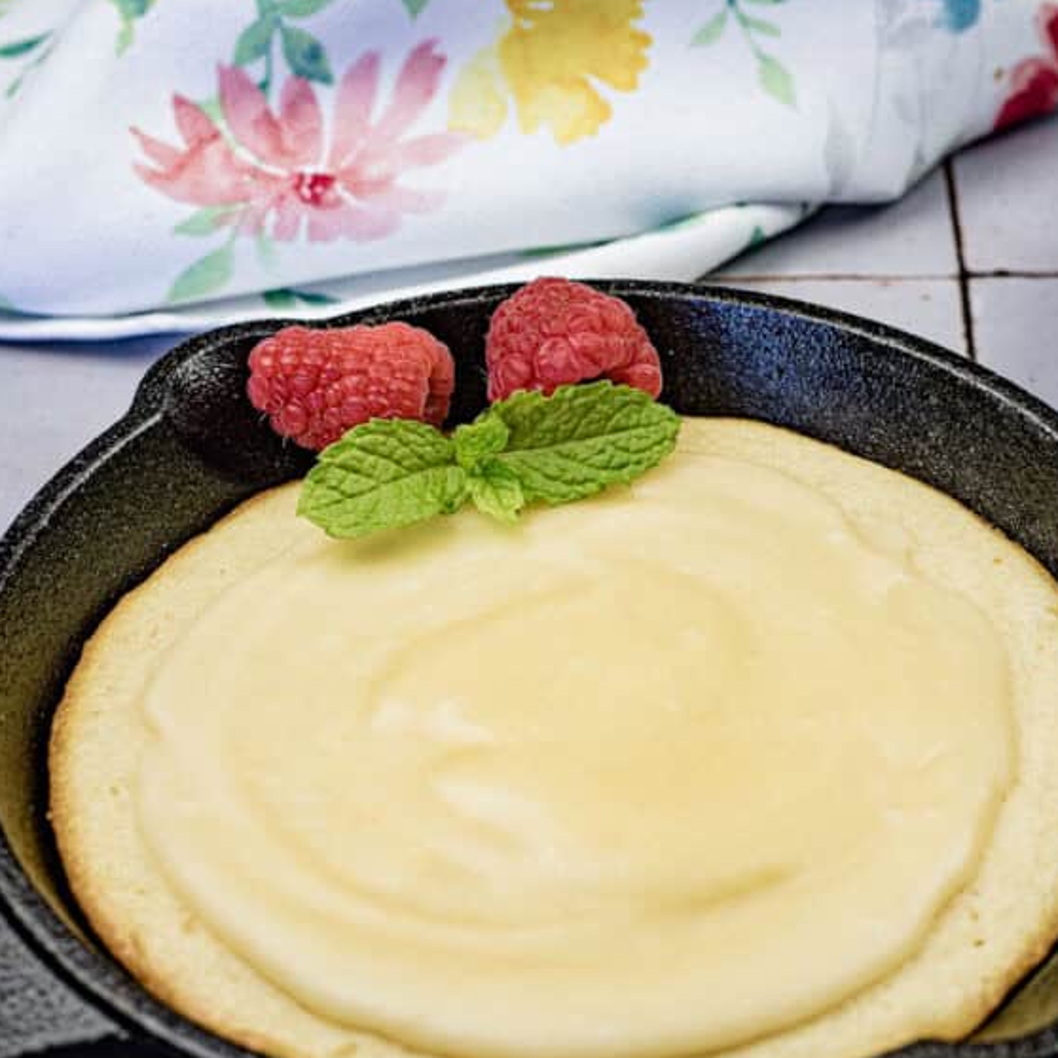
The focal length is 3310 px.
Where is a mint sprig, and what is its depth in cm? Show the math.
Pixel: (490, 459)
Opposite edges: (298, 497), (679, 419)
Apparent size = √((679 − 298)² + (497 − 419)²) = 389 px
Physical size ≈ 4.7 cm
Depth = focal length × physical size / apparent size = 3310 × 4.7 / 389 = 40.0 cm
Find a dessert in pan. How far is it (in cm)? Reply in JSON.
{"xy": [579, 738], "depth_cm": 36.9}
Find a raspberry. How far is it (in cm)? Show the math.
Pixel: (347, 380)
Opposite edges: (247, 387), (452, 372)
Apparent size = √((452 − 247)² + (387 − 372)²) = 206 px
Physical size ≈ 2.5 cm
Depth = focal length × physical size / apparent size = 3310 × 2.5 / 206 = 40.2 cm
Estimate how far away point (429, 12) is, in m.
0.479
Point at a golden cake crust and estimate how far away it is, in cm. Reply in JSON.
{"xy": [850, 1032], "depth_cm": 34.8}
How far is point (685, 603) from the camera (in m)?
0.388
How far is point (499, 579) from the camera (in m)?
0.394
